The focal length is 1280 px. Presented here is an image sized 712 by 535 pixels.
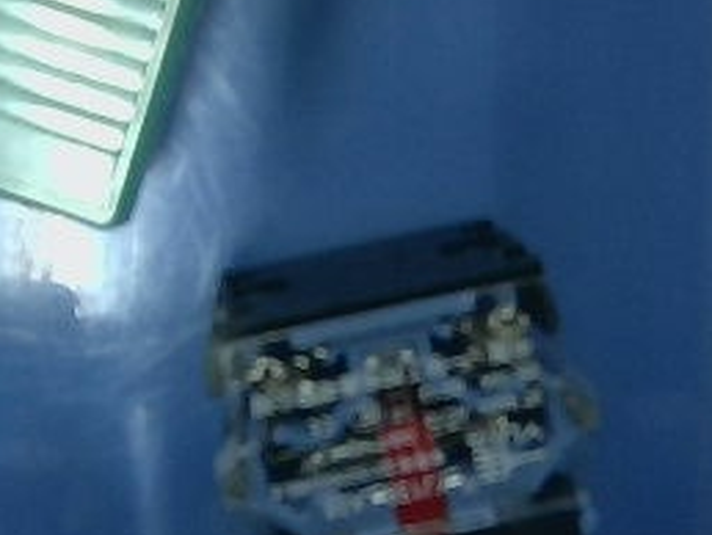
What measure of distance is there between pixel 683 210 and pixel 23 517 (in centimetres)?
8.4

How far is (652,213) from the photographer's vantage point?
5.78 inches

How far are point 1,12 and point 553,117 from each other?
0.063m

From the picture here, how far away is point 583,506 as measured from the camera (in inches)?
5.00

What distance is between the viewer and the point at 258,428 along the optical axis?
0.124 m

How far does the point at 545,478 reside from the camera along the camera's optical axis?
0.127 m

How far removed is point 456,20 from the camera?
5.49 inches

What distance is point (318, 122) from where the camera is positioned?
141mm

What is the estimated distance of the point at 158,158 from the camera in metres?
0.140

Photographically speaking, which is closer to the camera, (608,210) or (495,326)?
(495,326)

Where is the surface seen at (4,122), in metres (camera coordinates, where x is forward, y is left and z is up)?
(0.110, 0.031, 0.013)

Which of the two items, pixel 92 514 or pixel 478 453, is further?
pixel 92 514

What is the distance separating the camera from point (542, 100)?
142 millimetres

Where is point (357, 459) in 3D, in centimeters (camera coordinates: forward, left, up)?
(12.4, 0.0, -1.8)

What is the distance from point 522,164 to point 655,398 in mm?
33

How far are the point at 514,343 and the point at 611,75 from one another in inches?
1.41

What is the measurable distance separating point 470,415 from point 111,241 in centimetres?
4.6

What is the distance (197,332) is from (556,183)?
1.75 inches

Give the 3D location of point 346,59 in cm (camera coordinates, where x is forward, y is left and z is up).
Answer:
(14.0, 0.1, 2.3)

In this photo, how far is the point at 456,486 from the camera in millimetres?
125
